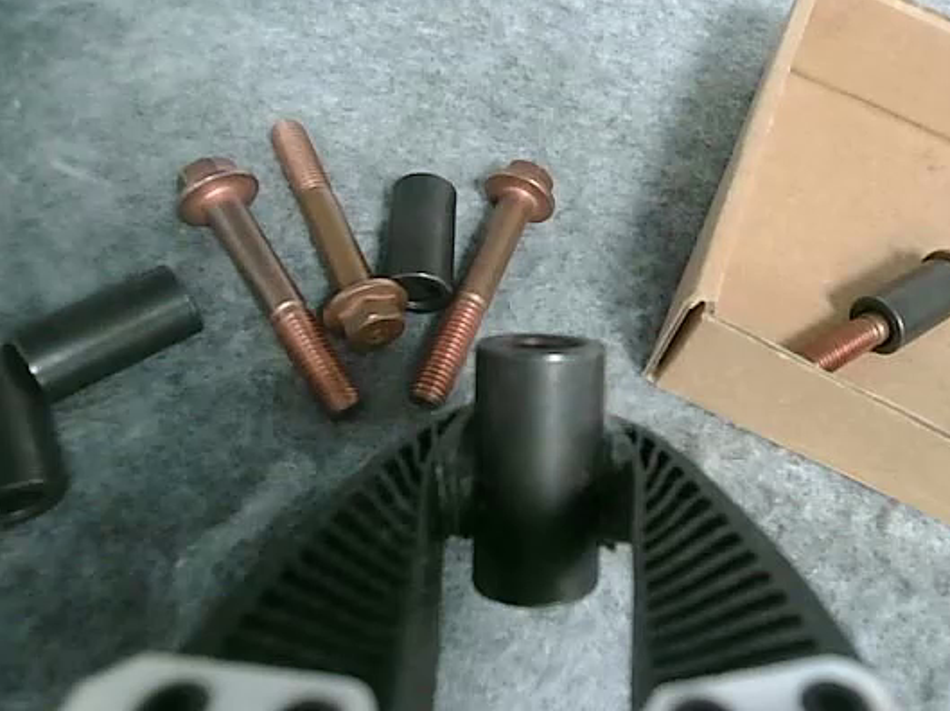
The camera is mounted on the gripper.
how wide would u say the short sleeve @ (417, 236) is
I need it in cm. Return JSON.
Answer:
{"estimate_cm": 1.9}
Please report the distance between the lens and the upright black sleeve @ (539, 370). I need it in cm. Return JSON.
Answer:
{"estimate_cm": 11.3}
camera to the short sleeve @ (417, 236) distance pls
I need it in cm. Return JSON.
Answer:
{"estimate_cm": 20.1}
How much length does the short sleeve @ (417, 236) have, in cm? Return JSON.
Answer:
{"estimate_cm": 3.7}
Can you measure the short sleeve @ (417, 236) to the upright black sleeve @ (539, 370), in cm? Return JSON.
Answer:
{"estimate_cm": 9.8}
